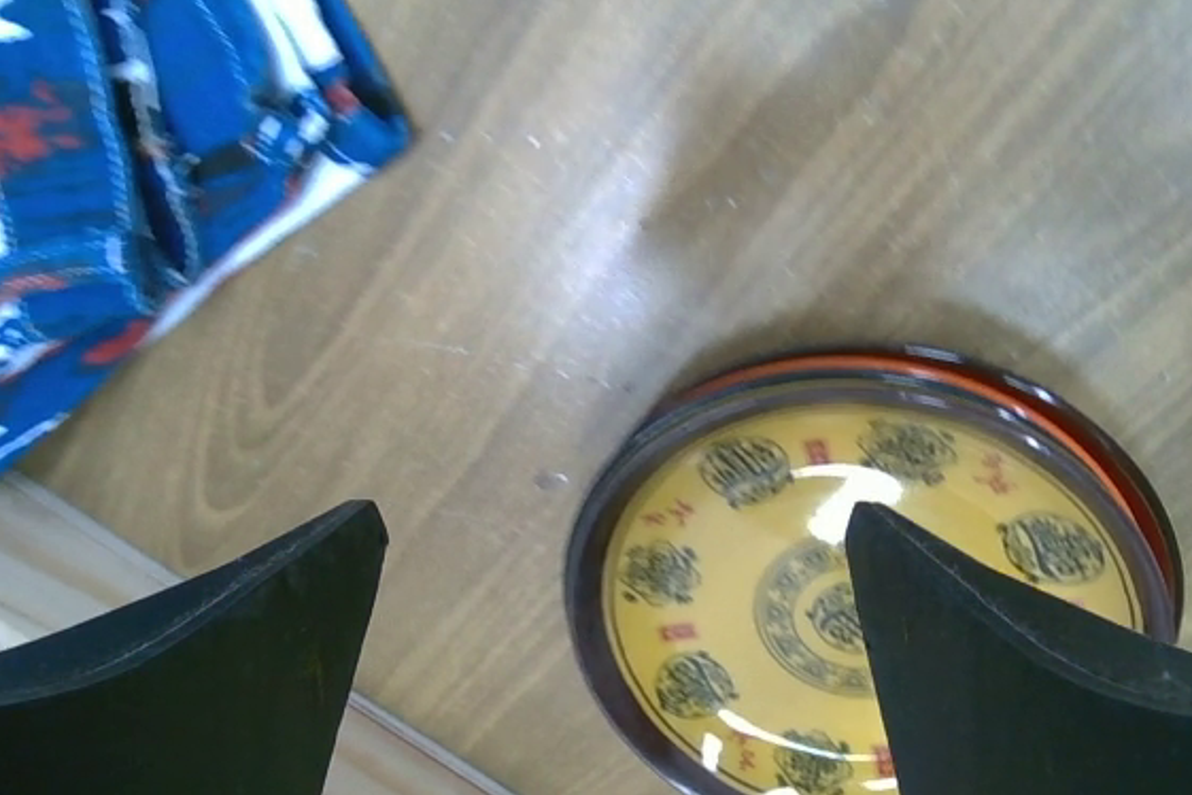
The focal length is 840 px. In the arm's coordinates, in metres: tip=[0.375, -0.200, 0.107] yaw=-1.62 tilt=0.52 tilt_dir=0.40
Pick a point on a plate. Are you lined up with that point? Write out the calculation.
Plate: at (710, 596)
Where the gripper would land: (679, 396)
Error right in the image: about 0.008 m
Error up in the image: about -0.065 m
Image right, in the arm's axes = (cos(yaw), sin(yaw)) = (cos(-1.62), sin(-1.62)) = (-0.049, -0.999)
Image up, in the arm's axes = (-sin(yaw), cos(yaw)) = (0.999, -0.049)
Move = error right * image right + error up * image up = 0.008 * (-0.049, -0.999) + (-0.065) * (0.999, -0.049) = (-0.065, -0.005) m
Target = tip + move = (0.375, -0.200) + (-0.065, -0.005) = (0.310, -0.205) m
Length of the move = sqrt((-0.065)^2 + (-0.005)^2) = 0.065 m
Lined up (within 0.02 m)? 0.065 >= 0.02, so no
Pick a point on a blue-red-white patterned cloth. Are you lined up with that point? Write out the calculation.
Blue-red-white patterned cloth: at (177, 94)
Where the gripper would land: (679, 396)
Error right in the image: about -0.144 m
Error up in the image: about 0.067 m
Image right, in the arm's axes = (cos(yaw), sin(yaw)) = (cos(-1.62), sin(-1.62)) = (-0.049, -0.999)
Image up, in the arm's axes = (-sin(yaw), cos(yaw)) = (0.999, -0.049)
Move = error right * image right + error up * image up = -0.144 * (-0.049, -0.999) + 0.067 * (0.999, -0.049) = (0.074, 0.141) m
Target = tip + move = (0.375, -0.200) + (0.074, 0.141) = (0.449, -0.059) m
Length of the move = sqrt(0.074^2 + 0.141^2) = 0.159 m
Lined up (within 0.02 m)? 0.159 >= 0.02, so no
